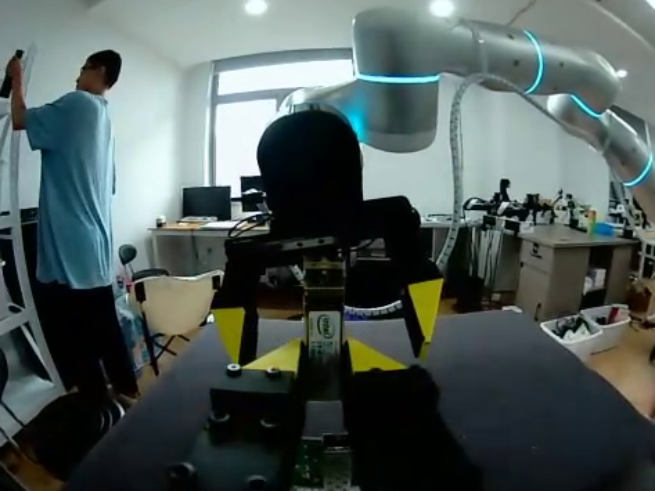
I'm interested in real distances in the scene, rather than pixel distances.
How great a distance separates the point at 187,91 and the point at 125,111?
3.753 feet

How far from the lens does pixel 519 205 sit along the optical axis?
1.73m

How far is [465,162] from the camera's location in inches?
104.69

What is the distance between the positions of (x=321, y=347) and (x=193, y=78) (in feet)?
12.16

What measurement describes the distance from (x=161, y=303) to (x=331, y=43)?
280.8 centimetres

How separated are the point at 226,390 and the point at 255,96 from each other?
3.35 meters

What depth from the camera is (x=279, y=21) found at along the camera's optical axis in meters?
1.99

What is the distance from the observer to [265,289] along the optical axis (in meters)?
3.03

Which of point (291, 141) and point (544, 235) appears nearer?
point (291, 141)

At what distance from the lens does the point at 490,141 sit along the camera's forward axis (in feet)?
8.36

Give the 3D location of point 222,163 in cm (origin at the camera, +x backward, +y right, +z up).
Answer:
(-306.6, -119.6, 92.1)

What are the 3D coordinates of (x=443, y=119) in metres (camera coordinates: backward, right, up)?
(-2.651, 1.216, 1.295)

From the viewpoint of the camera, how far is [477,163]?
2.63 m

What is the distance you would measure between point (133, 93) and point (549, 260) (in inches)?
138.20

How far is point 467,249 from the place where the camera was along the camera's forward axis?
2507 mm

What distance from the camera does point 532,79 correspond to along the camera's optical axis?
0.858ft

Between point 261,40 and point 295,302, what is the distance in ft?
8.62

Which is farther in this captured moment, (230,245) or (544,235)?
(544,235)

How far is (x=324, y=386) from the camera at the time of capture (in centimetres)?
10.8

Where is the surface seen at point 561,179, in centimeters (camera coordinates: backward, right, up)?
(-240.3, 261.0, 69.9)

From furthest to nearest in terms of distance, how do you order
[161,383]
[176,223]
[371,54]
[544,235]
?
[176,223] > [544,235] > [161,383] > [371,54]

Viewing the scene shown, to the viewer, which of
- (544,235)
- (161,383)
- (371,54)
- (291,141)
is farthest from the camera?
(544,235)

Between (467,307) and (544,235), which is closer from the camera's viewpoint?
(544,235)
